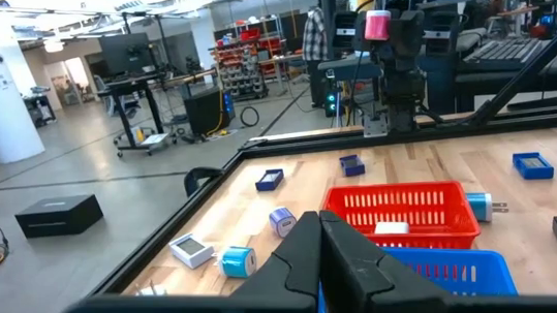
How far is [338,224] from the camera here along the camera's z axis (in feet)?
0.30

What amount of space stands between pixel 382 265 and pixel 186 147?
429.4 cm

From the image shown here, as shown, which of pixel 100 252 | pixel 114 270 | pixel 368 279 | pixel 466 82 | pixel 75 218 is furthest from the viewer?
pixel 75 218

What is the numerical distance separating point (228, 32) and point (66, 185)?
2985 mm

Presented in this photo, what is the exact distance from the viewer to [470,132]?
655 mm

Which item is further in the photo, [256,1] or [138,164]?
[256,1]

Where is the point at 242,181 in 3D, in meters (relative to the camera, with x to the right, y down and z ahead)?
(-0.071, 0.049, 0.662)

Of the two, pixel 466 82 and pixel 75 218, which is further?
pixel 75 218

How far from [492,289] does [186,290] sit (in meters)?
0.30

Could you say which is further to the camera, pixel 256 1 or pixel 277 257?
pixel 256 1

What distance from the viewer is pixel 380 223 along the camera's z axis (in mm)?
379

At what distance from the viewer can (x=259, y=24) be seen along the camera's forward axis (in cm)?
496.9

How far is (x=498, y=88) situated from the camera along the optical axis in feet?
2.80

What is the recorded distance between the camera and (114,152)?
455.9 centimetres

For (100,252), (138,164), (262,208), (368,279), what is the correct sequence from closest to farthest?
(368,279) → (262,208) → (100,252) → (138,164)

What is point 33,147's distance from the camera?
4.97 metres

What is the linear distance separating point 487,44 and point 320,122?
8.422 ft

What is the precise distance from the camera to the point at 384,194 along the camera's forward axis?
40.4 cm

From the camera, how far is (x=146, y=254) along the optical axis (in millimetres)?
453

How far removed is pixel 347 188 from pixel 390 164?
22.2 cm

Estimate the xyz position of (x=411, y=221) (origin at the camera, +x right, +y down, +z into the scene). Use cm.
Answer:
(16.2, 7.9, 39.9)

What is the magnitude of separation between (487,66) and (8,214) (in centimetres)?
392.5

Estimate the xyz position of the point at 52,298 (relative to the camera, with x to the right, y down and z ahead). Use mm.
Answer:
(-1232, 771, 1819)
